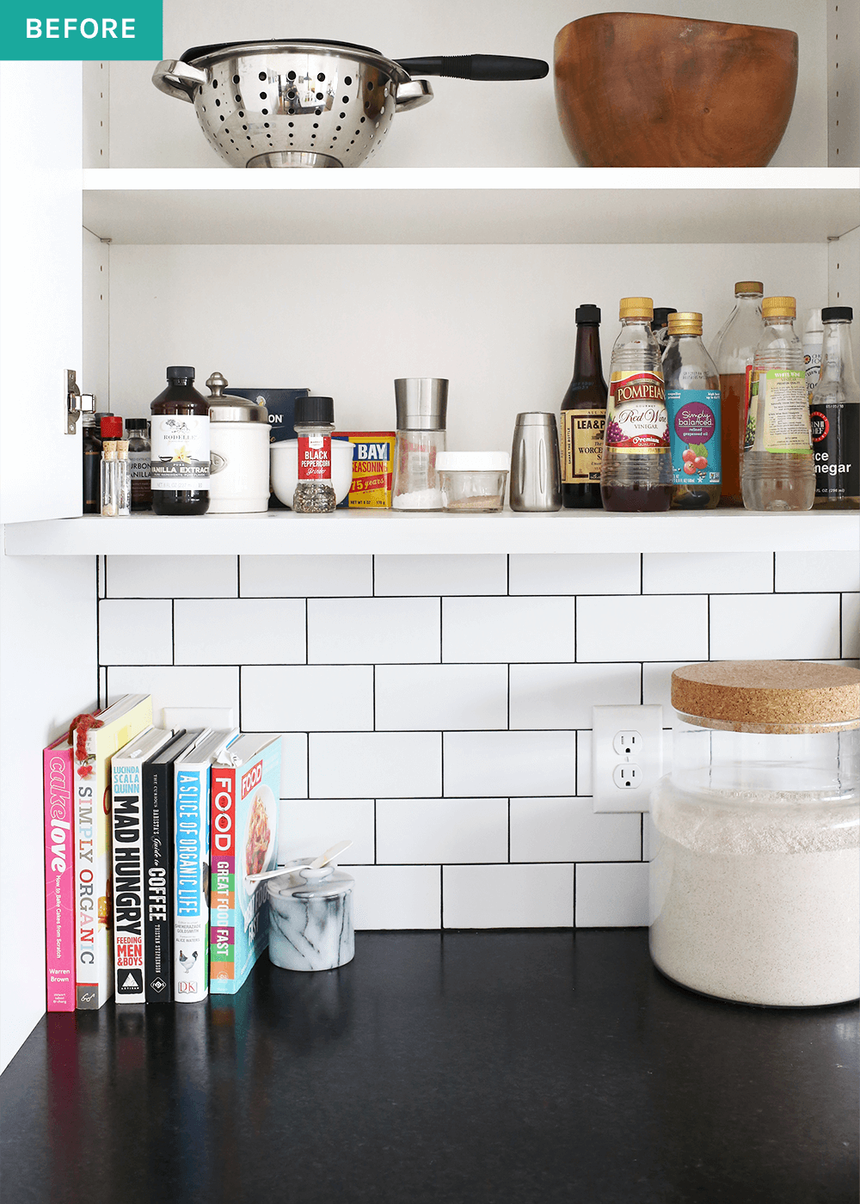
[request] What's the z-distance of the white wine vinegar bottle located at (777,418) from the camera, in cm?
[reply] Around 171.5 centimeters.
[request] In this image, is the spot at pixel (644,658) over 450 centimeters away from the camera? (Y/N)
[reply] N.
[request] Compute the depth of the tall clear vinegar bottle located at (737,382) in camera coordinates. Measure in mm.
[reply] Around 1856 millimeters.
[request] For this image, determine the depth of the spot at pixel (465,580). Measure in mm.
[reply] It's about 1965 millimeters away.
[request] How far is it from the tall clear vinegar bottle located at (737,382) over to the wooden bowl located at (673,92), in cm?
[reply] Looks like 33.2 centimeters.
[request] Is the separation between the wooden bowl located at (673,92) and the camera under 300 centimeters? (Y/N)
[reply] Y.
